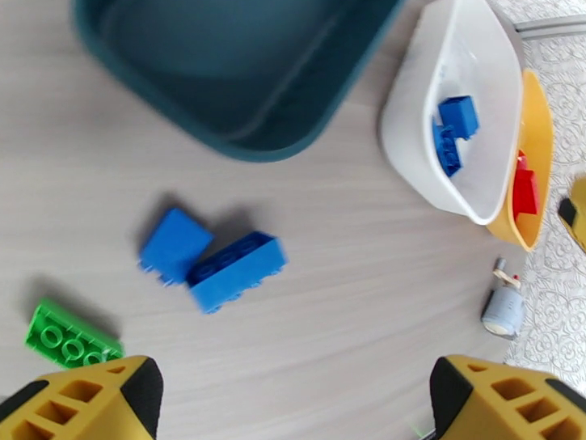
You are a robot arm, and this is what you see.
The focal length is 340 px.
How far do I shift left or right to line up with the smaller green brick at (62, 337)? In inches, please.

5.3 inches to the left

From the tips of the fingers, how far forward along the approach axis is the smaller green brick at (62, 337)? In inches, please.

2.1 inches

